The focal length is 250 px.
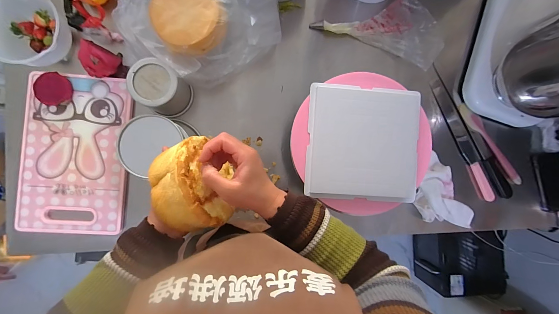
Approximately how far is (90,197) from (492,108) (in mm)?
1011

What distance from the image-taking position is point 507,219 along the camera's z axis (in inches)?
39.39

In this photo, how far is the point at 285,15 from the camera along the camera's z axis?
2.117ft

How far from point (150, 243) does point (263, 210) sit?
0.555 feet

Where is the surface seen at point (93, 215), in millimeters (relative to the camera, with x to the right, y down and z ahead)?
(-419, 132, 574)

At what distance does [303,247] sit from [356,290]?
0.088 m

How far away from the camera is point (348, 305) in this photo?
0.264 metres

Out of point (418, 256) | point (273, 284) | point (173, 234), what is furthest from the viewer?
point (418, 256)

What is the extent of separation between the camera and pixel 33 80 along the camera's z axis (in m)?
0.554

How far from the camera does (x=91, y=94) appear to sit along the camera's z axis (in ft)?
1.908

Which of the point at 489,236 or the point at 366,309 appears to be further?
the point at 489,236

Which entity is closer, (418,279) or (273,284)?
(273,284)

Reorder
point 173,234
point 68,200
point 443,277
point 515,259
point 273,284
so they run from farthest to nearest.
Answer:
point 443,277
point 515,259
point 68,200
point 173,234
point 273,284

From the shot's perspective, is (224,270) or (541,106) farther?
(541,106)

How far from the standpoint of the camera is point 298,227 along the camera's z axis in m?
0.355

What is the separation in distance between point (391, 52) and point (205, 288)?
2.164 feet

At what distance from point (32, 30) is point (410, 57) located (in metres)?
0.877

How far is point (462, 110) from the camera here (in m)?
0.647

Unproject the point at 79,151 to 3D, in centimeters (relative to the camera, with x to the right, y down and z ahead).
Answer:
(-45.4, -1.2, 57.7)

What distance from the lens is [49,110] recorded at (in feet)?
1.874

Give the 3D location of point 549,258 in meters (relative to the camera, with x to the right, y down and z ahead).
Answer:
(0.916, 0.345, 0.854)

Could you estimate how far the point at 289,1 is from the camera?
629 millimetres

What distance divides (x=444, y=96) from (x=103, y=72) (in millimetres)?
907
